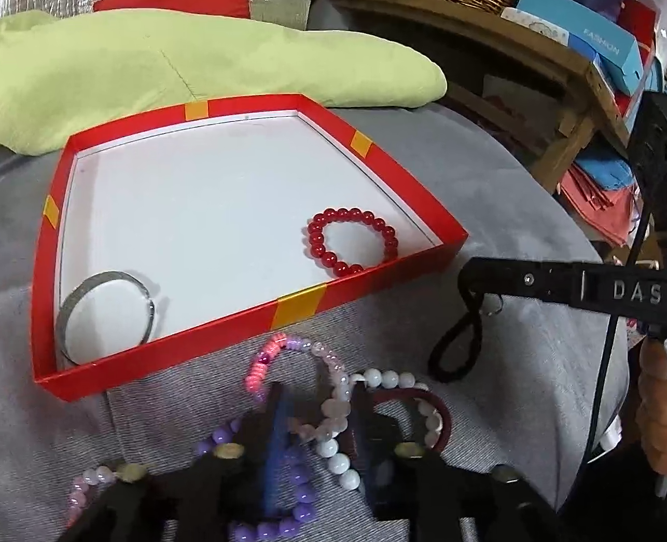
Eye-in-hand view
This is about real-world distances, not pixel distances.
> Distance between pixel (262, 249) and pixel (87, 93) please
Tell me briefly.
Straight-line distance, pixel (262, 249) to pixel (87, 93): 30.6 cm.
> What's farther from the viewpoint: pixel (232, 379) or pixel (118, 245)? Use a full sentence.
Between pixel (232, 379) and pixel (118, 245), the greater distance from the camera belongs to pixel (118, 245).
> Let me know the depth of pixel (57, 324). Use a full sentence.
The camera's distance to pixel (57, 324) comes out to 12.6 cm.
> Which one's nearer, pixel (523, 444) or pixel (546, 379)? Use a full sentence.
When pixel (523, 444) and pixel (546, 379) are compared by distance to the camera, the closer is pixel (523, 444).
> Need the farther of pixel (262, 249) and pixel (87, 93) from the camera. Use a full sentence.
Comparing pixel (262, 249) with pixel (87, 93), the object at greater depth is pixel (87, 93).
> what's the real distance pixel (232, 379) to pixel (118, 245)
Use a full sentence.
The 3D distance between pixel (232, 379) and pixel (118, 245) comes to 12.3 cm.
